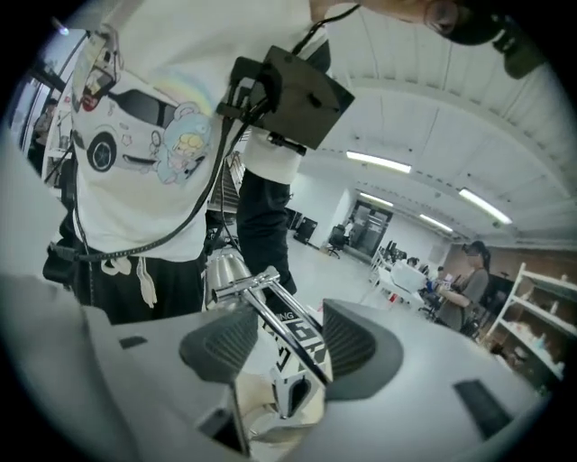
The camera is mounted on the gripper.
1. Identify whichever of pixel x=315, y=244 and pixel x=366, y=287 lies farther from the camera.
Pixel x=315, y=244
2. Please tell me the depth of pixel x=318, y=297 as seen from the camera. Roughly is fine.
7 feet
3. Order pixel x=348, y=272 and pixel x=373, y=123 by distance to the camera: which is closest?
Pixel x=373, y=123
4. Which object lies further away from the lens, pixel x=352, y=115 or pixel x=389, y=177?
Pixel x=389, y=177
